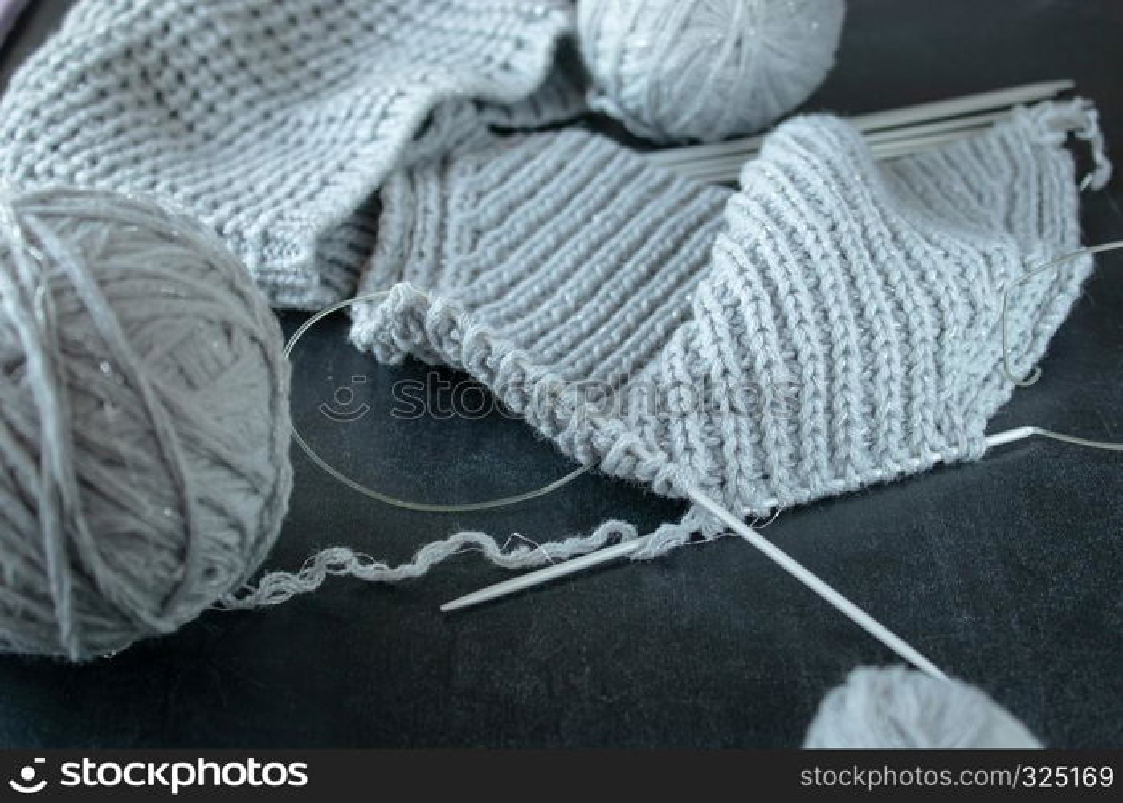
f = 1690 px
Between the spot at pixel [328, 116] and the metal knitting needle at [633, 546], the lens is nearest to the metal knitting needle at [633, 546].
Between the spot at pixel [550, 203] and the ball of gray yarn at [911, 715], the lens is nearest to the ball of gray yarn at [911, 715].
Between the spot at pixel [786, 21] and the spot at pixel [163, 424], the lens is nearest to the spot at pixel [163, 424].
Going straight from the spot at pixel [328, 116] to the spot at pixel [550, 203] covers 6.2 cm.
